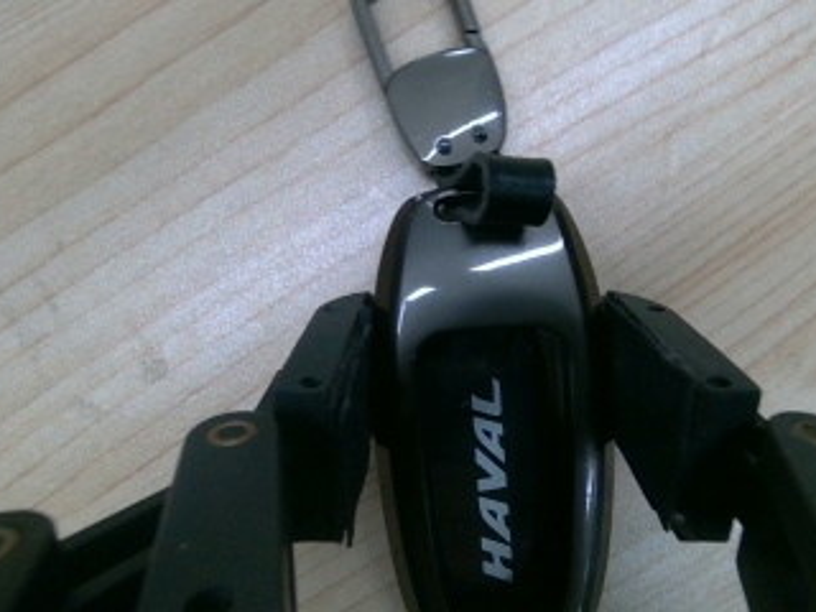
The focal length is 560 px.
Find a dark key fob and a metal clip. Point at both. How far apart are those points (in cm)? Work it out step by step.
Dark key fob: pixel (493, 460), depth ≈ 8.5 cm
Metal clip: pixel (444, 90), depth ≈ 10.4 cm
Offset in the image plane ≈ 6.5 cm
Depth offset = 10.4 − 8.5 = 1.9 cm
Straight-line distance = √(offset in the image plane² + depth offset²) = √(6.5² + 1.9²) = 6.8 cm
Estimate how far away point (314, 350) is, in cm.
7.8
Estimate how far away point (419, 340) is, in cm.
8.4
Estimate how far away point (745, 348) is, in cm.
10.8
